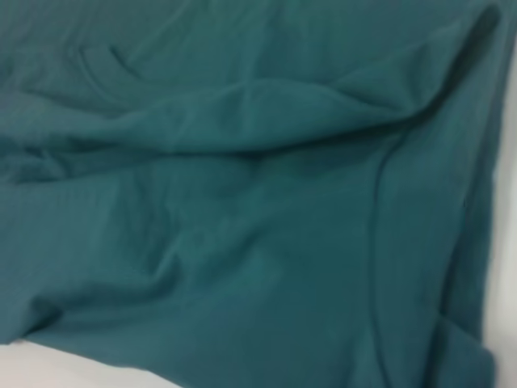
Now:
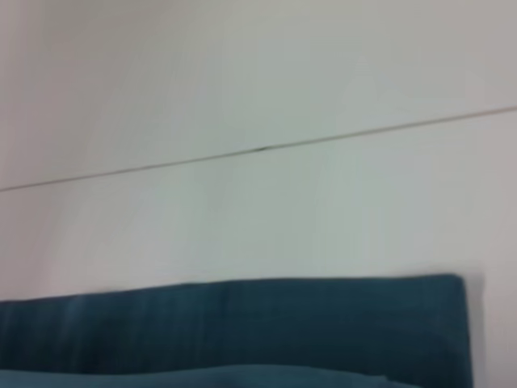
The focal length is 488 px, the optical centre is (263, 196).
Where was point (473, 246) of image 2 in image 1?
out of view
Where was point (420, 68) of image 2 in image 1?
out of view
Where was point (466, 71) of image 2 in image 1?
out of view
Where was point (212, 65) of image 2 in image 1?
out of view
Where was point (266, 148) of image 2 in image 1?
out of view
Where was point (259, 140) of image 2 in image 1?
out of view
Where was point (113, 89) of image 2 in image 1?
out of view
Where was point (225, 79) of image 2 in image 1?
out of view
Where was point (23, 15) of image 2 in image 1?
out of view
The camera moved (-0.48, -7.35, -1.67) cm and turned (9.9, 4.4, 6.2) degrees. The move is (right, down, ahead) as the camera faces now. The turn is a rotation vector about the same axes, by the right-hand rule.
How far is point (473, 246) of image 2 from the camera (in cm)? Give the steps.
In image 1: out of view, so can't triangulate
Estimated depth ≈ 28.4 cm
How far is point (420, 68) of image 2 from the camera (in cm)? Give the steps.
In image 1: out of view, so can't triangulate
Estimated depth ≈ 37.4 cm
